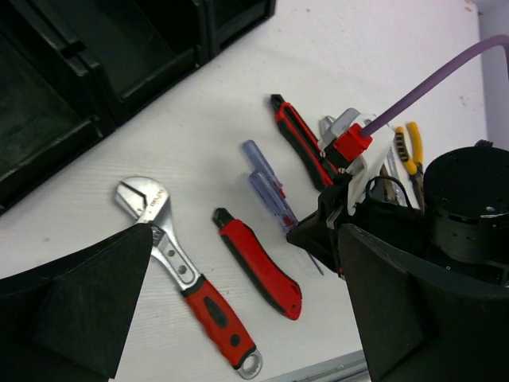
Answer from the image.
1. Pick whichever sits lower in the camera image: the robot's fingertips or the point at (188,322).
The point at (188,322)
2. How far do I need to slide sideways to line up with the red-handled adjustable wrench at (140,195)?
Left by 10cm
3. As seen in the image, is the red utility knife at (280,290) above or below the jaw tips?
Below
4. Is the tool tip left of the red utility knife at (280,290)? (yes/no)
Yes
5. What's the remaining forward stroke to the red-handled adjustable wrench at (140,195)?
Roughly 10cm
